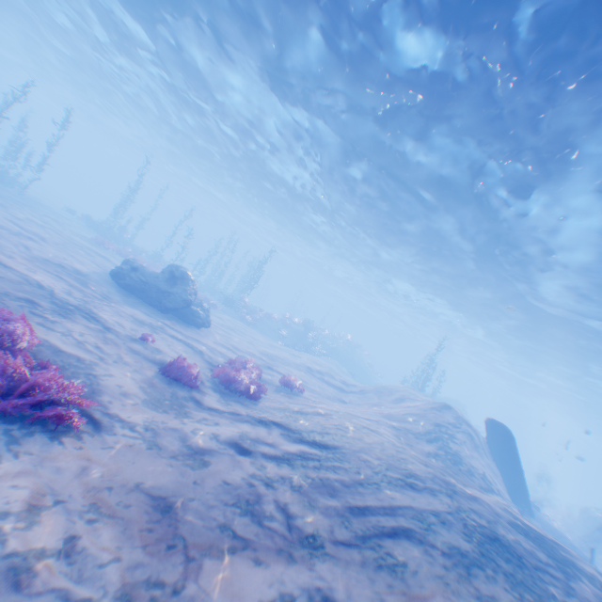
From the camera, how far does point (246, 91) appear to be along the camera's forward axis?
17453 mm

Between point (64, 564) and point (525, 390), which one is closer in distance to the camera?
point (64, 564)

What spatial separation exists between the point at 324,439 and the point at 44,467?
5134mm

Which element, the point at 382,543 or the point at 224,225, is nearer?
the point at 382,543

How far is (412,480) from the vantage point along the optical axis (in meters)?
5.80

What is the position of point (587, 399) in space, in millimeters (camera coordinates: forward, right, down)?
(35438, 33721, 11573)

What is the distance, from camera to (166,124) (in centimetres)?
3034

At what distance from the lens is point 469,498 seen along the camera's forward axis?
575 cm

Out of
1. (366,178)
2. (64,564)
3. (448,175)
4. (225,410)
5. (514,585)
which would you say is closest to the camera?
(64,564)

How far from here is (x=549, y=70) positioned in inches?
332

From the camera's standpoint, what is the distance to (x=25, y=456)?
361cm

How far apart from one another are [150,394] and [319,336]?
27126mm

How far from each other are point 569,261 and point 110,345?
66.1 feet

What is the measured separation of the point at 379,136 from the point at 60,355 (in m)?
15.3

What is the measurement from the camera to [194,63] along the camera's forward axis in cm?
1783

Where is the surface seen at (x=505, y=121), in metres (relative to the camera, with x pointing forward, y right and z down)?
(10.50, 7.14, -6.25)

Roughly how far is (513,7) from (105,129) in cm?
5847

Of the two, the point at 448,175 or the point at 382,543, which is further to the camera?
the point at 448,175

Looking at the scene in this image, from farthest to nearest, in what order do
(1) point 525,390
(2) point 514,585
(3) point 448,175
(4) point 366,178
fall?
(1) point 525,390 → (4) point 366,178 → (3) point 448,175 → (2) point 514,585

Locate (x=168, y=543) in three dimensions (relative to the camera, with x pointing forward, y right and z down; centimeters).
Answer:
(339, -149, 273)

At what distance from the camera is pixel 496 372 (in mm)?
50656

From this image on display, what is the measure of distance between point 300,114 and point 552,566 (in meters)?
19.1

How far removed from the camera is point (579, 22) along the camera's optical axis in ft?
23.7
